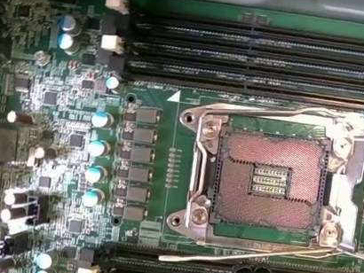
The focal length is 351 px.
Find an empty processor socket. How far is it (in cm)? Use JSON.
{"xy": [266, 176], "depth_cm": 18.9}
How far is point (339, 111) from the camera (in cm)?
18.6
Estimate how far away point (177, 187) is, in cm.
18.8
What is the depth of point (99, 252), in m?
0.177
